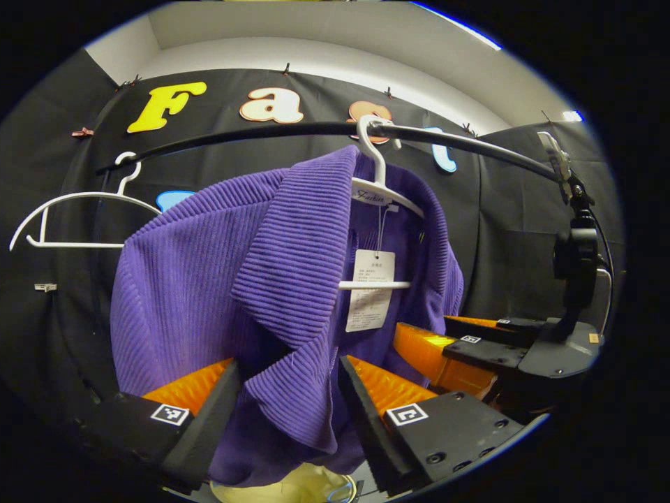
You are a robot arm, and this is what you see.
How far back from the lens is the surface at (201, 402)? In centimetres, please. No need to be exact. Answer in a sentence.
The depth of the surface at (201, 402) is 6 centimetres.
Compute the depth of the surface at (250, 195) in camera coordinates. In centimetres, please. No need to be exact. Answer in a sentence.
From where the picture was taken, the surface at (250, 195) is about 13 centimetres away.
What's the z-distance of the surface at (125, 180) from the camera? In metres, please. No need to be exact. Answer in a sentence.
The range from the camera to the surface at (125, 180) is 0.23 metres.
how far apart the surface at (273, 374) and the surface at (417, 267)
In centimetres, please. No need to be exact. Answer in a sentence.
A string stretched from the surface at (273, 374) to the surface at (417, 267) would measure 18 centimetres.
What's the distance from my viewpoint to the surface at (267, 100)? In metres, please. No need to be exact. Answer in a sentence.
The distance from the camera to the surface at (267, 100) is 0.64 metres.
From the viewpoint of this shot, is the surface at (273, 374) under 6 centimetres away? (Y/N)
N
